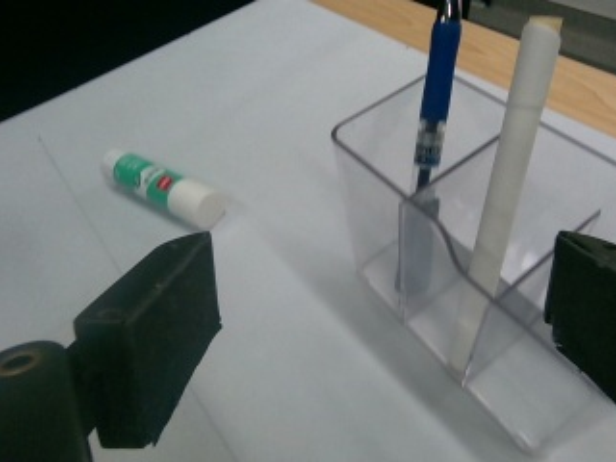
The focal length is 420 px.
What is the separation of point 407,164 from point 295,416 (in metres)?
0.132

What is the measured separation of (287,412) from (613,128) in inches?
12.15

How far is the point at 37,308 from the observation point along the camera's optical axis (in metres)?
0.264

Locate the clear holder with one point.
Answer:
(474,289)

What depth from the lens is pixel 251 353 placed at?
0.221 meters

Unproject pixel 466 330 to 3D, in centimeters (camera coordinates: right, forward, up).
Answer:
(5.9, 15.0, -3.7)

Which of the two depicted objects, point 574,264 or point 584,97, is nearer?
point 574,264

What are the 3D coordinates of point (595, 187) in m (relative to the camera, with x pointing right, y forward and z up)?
(0.101, 0.138, 0.015)

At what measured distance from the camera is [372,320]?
219 millimetres

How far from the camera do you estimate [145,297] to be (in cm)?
6.8

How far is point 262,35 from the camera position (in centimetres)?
42.5

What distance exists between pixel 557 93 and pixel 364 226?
26.2 cm

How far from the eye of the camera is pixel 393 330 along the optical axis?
214 mm

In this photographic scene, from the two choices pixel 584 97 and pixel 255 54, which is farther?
pixel 255 54

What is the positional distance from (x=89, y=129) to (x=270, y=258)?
22.4 centimetres

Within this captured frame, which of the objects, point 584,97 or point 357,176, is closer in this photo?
point 357,176

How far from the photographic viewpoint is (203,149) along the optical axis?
331 millimetres

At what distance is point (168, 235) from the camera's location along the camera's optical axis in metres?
0.282
